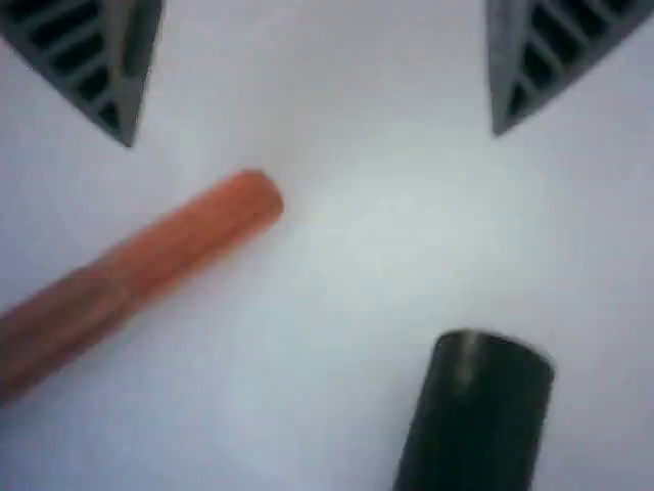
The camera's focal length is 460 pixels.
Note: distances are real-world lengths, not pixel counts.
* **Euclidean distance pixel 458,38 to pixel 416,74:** 0.7 in.
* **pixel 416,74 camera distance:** 6.1 in.
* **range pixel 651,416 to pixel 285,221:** 6.1 in.
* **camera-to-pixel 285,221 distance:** 7.3 in.
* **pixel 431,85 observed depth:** 6.1 in.
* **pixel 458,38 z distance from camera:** 5.9 in.
